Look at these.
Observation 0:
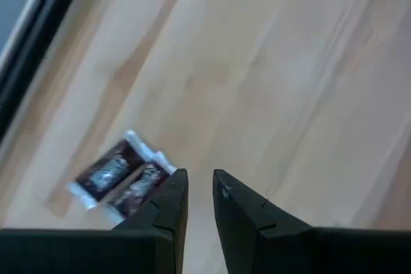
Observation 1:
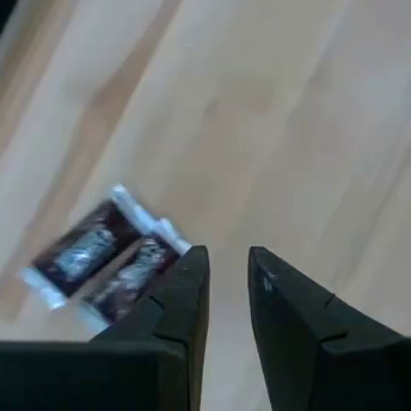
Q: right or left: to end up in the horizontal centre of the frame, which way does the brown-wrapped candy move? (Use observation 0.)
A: right
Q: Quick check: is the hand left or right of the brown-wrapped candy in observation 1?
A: right
